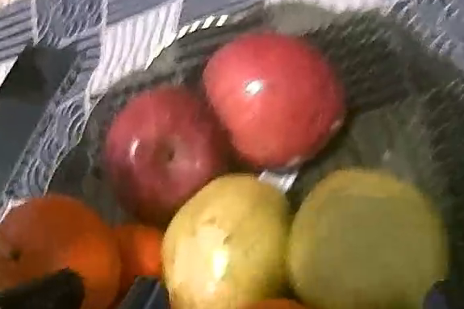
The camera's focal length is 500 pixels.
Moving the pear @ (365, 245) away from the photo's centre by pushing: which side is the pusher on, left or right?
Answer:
left
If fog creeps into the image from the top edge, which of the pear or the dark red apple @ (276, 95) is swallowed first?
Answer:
the dark red apple
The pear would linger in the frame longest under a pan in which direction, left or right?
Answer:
right
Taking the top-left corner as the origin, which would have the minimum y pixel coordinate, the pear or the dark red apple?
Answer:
the dark red apple
